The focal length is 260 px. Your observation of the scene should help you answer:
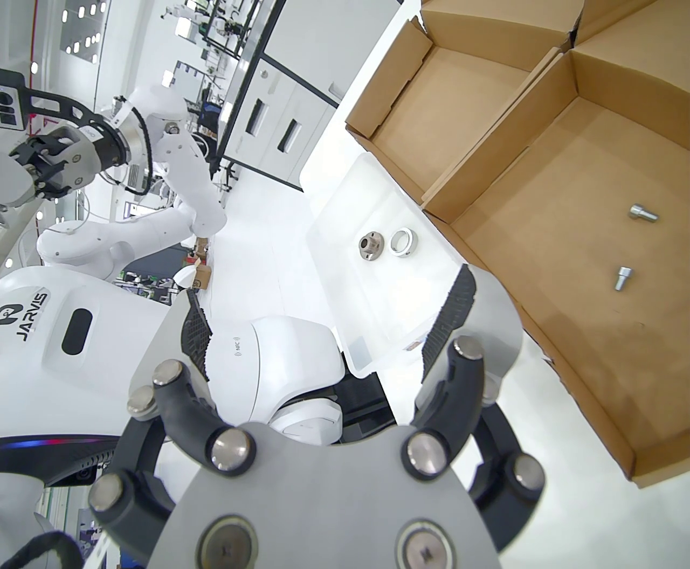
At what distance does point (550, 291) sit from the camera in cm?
26.1

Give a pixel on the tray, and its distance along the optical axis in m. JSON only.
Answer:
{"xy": [345, 216], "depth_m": 0.505}

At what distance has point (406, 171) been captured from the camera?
464mm

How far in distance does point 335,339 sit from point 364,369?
0.268 m

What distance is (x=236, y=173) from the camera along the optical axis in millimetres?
3971

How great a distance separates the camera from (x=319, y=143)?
2.581 ft

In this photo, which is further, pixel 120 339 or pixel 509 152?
pixel 120 339

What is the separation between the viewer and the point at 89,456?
0.994ft

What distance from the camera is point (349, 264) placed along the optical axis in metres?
0.538

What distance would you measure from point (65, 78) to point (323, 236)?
26.671ft

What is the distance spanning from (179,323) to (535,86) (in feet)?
1.250

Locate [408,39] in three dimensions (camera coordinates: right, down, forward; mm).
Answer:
(143, -433, 453)

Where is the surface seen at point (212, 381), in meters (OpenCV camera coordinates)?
(-0.192, 0.173, 0.410)

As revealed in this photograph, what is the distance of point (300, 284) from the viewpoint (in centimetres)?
218.9

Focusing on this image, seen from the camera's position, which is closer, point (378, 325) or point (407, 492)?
point (407, 492)

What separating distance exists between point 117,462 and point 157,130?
1.523 ft

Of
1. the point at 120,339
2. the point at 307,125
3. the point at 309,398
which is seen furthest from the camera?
the point at 307,125

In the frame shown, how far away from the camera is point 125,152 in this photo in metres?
0.335
